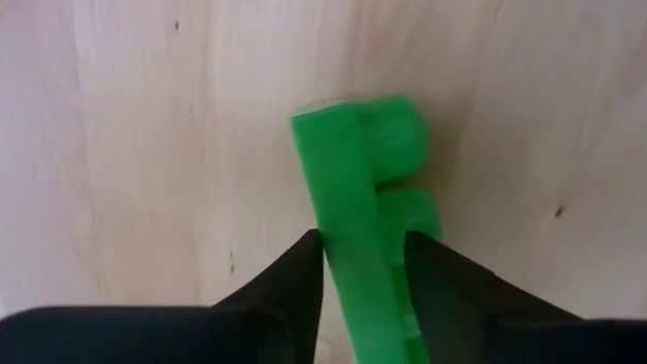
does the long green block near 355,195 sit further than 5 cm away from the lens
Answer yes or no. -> Yes.
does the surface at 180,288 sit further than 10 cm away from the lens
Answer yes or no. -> Yes.
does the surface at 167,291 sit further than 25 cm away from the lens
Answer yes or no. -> No.
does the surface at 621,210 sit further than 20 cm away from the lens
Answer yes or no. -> No.
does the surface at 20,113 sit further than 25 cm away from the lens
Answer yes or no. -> No.
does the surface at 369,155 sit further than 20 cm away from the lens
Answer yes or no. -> No.
